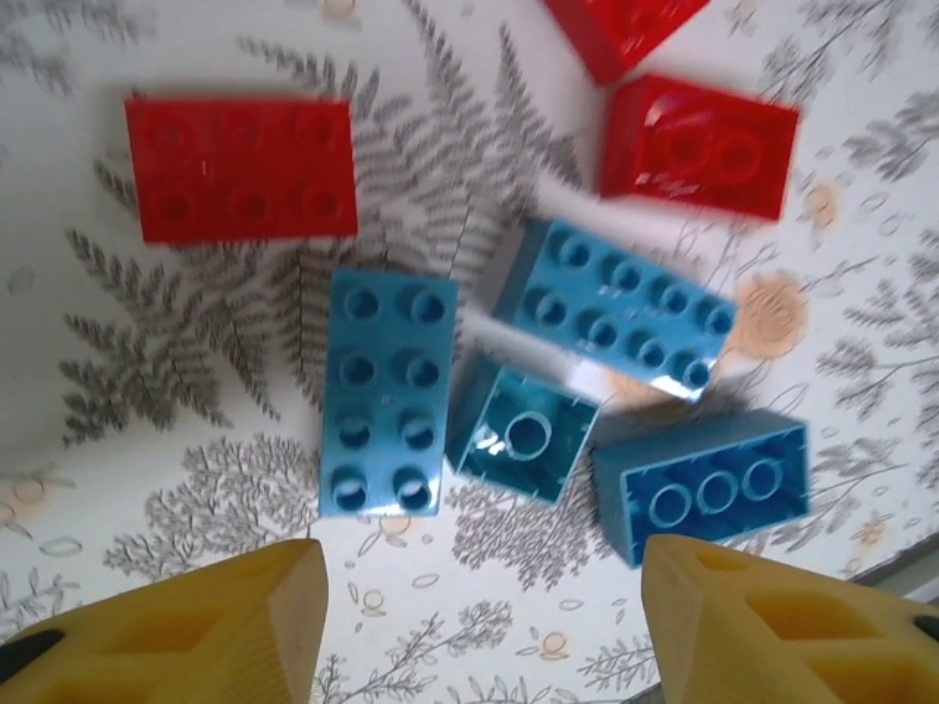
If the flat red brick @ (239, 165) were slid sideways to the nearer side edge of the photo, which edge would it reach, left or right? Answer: Left.
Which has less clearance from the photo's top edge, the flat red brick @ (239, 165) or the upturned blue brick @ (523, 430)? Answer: The flat red brick.
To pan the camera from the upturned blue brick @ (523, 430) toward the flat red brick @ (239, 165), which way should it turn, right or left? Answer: Left.
